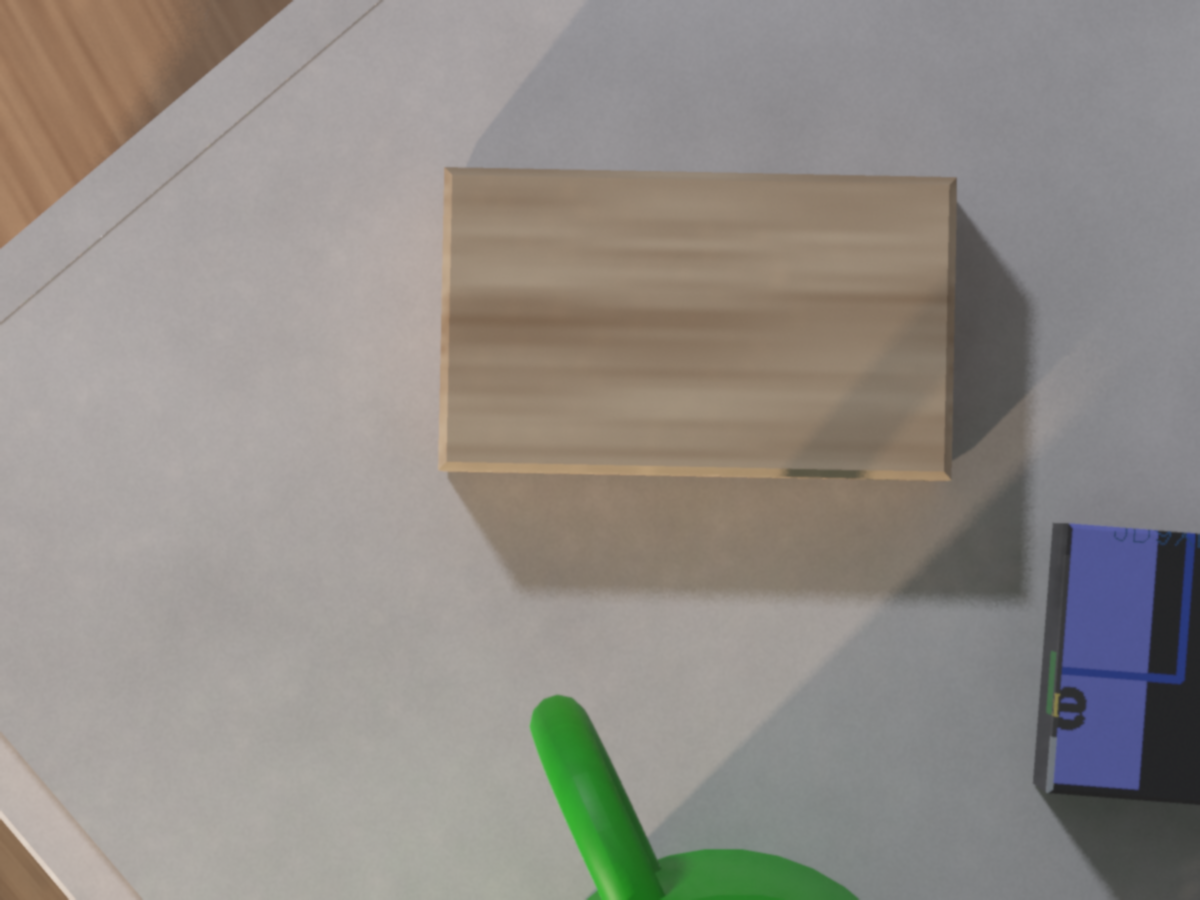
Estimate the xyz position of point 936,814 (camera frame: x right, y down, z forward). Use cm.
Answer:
(6.1, 6.7, 91.0)

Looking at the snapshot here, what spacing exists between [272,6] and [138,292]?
1.523 feet

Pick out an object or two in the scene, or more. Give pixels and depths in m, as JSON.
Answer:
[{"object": "block", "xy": [697, 324], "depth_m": 0.882}]

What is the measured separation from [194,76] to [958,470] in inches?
19.67

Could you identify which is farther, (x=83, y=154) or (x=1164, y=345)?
(x=83, y=154)

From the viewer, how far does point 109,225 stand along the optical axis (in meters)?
0.911

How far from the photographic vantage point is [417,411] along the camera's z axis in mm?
911

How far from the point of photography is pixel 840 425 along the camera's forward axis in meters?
0.881

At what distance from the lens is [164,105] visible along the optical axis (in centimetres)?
136.6

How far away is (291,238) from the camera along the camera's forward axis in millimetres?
911

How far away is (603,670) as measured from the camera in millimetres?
910

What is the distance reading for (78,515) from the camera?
2.988 feet

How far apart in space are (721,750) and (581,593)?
38 millimetres

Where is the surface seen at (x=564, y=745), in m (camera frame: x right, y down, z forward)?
(-0.006, 0.049, 0.826)

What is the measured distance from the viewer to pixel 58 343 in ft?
2.989

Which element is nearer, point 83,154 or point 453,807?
point 453,807

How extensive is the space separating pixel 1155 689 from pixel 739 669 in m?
0.079
